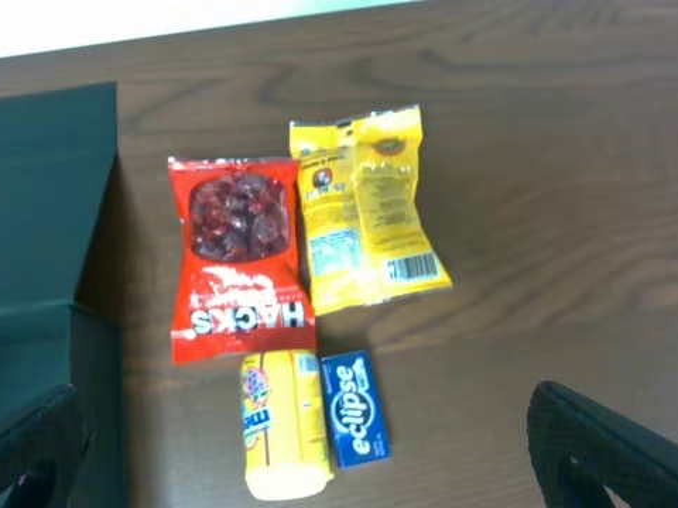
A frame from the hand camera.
1. How far into the scene is the surface at [625, 380], counting from the camera? Use a full sentence.
The surface at [625, 380] has a depth from the camera of 14.9 inches.
2. How much distance separates the camera from the surface at [158, 422]? Use a full sentence.
The surface at [158, 422] has a depth from the camera of 13.4 inches.
3. Give the depth of the surface at [489, 44] relative to the camera. Use a full sentence.
The camera depth at the surface at [489, 44] is 18.6 inches.
4. Nearer to camera: the surface at [242, 201], or the surface at [431, 175]? Use a full sentence.
Of the surface at [242, 201] and the surface at [431, 175], the shallower in depth is the surface at [242, 201].
5. Checking: how far is the surface at [408, 342] from my camera right now? Use a full sentence.
In this image, the depth of the surface at [408, 342] is roughly 14.7 inches.
6. Looking at this photo, what's the depth of the surface at [137, 175]? Use a full sentence.
The distance between the camera and the surface at [137, 175] comes out to 15.8 inches.
7. dist the surface at [408, 342] to the surface at [137, 175]? Use a full sentence.
A string stretched from the surface at [408, 342] to the surface at [137, 175] would measure 11.0 inches.
